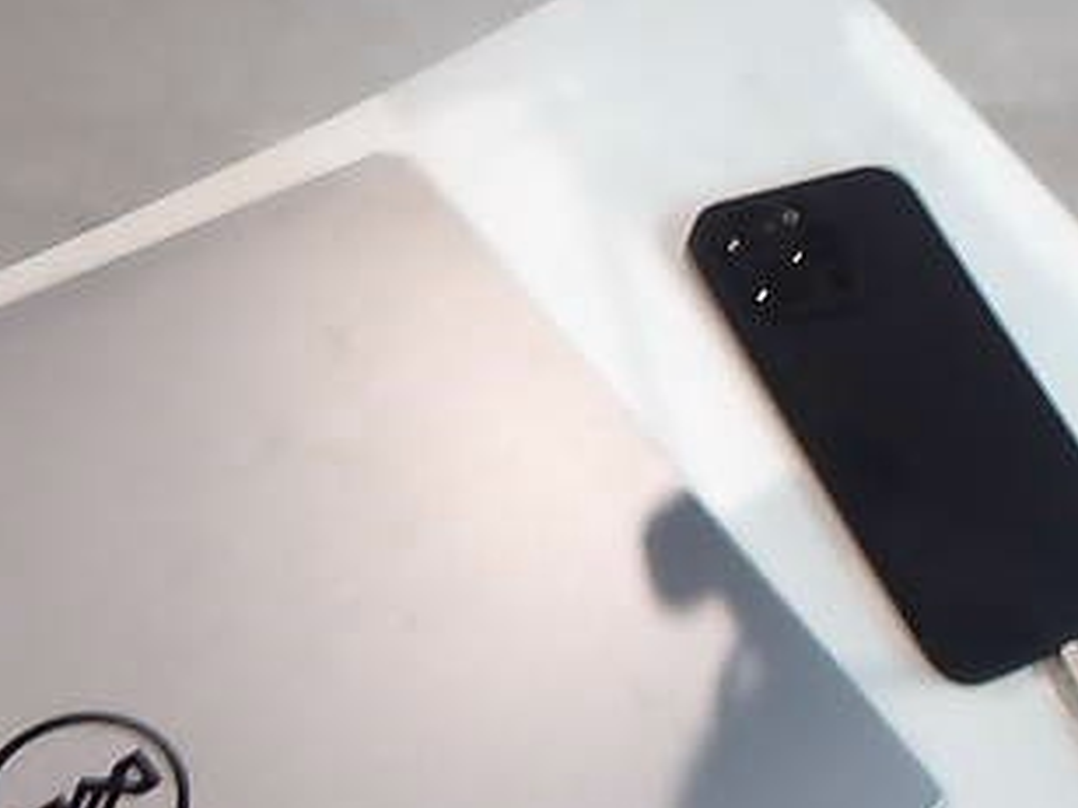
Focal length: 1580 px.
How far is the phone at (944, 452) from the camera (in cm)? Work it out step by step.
True size ≈ 16.0 cm
Edges: (785, 190), (1061, 644)
Size in the image = √((1061 - 785)² + (644 - 190)²) = 531 px
Depth = focal length · true size / size in the image = 1580 · 16.0 / 531 = 47.6 cm
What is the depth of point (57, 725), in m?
0.331
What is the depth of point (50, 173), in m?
1.206
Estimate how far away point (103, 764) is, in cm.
33.0
